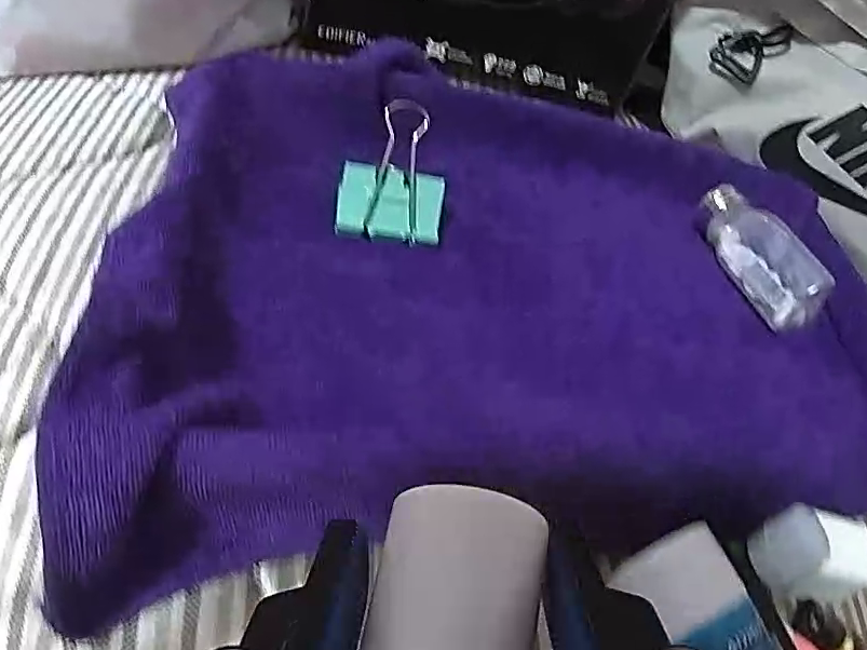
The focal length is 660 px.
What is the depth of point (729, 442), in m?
0.241
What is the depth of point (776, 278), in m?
0.291
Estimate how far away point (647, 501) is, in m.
0.183
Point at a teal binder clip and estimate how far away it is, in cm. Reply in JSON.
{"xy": [375, 198], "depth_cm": 25.2}
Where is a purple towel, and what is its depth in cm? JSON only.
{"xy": [260, 374], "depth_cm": 19.9}
